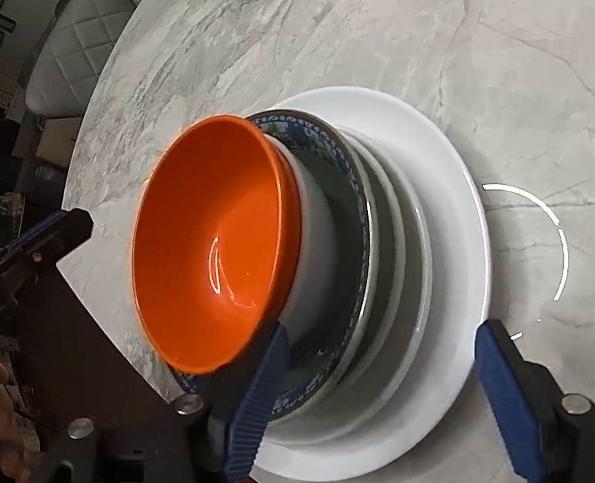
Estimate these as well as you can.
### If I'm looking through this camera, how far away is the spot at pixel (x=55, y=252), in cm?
Close to 18.0 centimetres.

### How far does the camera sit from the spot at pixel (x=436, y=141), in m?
0.169 metres from the camera.

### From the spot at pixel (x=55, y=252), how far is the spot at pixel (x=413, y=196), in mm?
Around 181 millimetres, point to point.

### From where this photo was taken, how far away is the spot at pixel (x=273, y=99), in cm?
Looks like 29.2 centimetres.

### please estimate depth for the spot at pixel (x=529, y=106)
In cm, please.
It's about 16.5 centimetres away.

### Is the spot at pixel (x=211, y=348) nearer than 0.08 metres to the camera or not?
no

